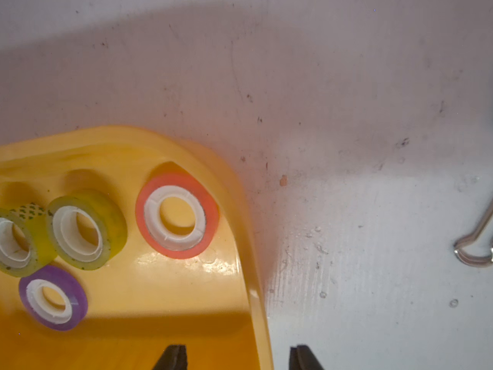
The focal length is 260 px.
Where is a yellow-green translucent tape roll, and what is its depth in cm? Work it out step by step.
Pixel: (87, 202)
Edges: (52, 242), (123, 216)
Span in the image = √((123 − 52)² + (242 − 216)²) = 76 px
Real span ≈ 4.9 cm
Distance = focal length × real span ÷ span in the image = 260 × 4.9 ÷ 76 = 16.8 cm
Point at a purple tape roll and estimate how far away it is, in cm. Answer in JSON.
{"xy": [59, 319], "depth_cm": 20.8}
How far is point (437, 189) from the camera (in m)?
0.141
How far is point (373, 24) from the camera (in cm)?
12.2
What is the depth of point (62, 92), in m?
0.156
